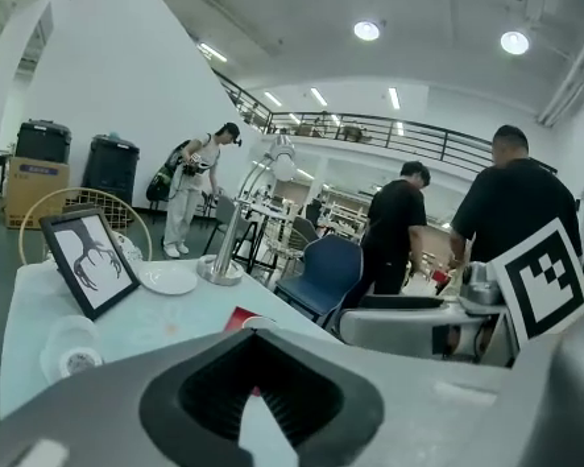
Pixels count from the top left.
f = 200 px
Prompt: What is the distance between the camera and the spot at (338,57) in m?
Response: 3.67

Prompt: What is the distance between the camera and the spot at (132,141) in m?
Response: 1.99

Prompt: What is the distance between the camera and the spot at (215,61) in m?
Response: 3.89

Prompt: What is the distance between the camera and the spot at (183,63) in m?
Response: 2.14

Prompt: What is the distance between the camera and the spot at (227,50) in m?
Response: 3.83

